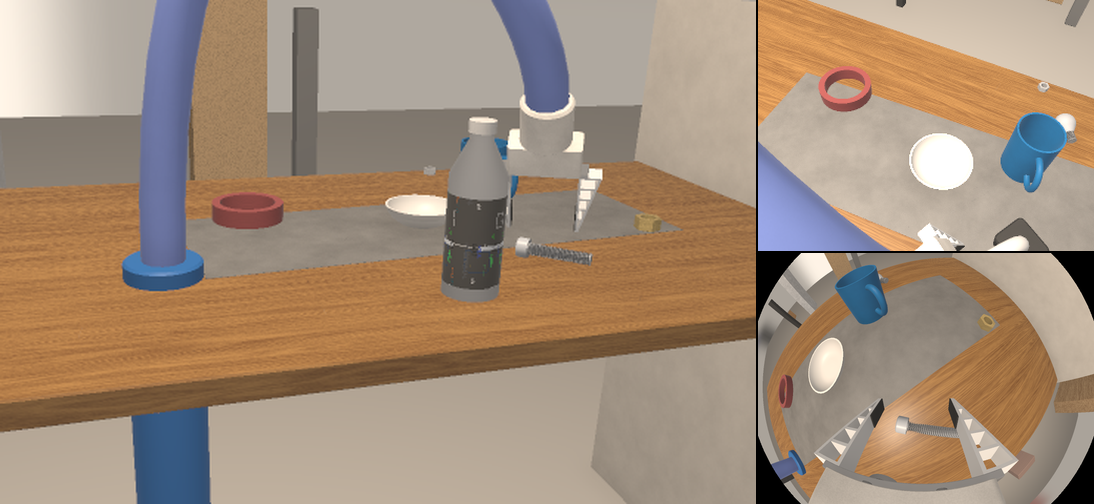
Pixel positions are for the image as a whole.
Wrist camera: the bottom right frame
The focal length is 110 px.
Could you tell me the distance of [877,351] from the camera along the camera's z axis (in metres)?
0.171

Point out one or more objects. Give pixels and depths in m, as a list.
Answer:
- bolt [923, 429]: 0.138 m
- bowl [826, 365]: 0.156 m
- nut [984, 324]: 0.176 m
- mug [861, 295]: 0.112 m

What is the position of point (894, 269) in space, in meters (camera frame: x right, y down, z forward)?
(-0.104, -0.364, 0.225)

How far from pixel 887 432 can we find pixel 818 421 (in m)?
0.164

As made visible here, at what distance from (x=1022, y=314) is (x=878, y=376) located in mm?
456

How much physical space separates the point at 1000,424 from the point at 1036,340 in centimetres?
29.4

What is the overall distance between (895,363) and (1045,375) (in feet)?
1.344

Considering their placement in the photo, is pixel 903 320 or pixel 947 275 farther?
pixel 947 275

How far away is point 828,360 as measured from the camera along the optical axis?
158 mm

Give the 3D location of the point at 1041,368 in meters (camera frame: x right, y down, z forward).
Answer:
(0.337, -0.028, 0.192)

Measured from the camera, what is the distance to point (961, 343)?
7.18 inches

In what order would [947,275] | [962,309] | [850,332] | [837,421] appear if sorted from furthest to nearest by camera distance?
1. [947,275]
2. [962,309]
3. [850,332]
4. [837,421]

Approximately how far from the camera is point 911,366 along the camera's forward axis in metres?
0.170

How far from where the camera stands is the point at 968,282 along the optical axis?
0.742 feet

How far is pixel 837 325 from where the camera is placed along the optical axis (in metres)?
0.177

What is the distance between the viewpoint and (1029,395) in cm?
17.5

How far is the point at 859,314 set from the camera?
0.148 meters

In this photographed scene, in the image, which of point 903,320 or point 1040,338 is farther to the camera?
point 1040,338
